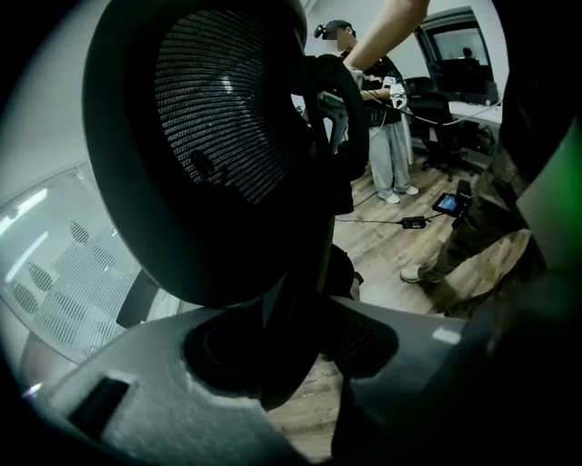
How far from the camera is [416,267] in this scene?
0.77m

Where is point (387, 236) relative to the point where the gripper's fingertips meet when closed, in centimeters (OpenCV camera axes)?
(84.0, -0.9, 95.1)

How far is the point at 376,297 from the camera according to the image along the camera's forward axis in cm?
81.3

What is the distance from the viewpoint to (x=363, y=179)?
1.74 metres

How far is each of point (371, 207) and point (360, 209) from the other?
0.394ft

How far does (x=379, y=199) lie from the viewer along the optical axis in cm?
136.6

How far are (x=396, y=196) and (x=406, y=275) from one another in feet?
2.92

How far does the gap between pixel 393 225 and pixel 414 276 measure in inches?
20.45

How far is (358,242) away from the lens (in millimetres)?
1180

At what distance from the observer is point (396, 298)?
738 mm

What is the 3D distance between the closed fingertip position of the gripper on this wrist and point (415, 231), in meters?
1.34

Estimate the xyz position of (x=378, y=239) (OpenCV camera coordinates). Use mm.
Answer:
(768, 77, 1086)

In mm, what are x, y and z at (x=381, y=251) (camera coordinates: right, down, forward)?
(744, 170, 1008)

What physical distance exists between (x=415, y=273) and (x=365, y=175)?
1551 millimetres

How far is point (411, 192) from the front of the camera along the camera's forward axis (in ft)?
3.85

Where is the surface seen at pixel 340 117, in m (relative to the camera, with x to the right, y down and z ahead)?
(0.104, -0.239, 0.232)

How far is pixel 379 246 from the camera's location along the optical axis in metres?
1.05

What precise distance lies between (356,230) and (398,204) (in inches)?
21.80

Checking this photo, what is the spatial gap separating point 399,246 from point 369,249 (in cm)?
25.2

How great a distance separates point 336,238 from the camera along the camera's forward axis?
1.34 metres
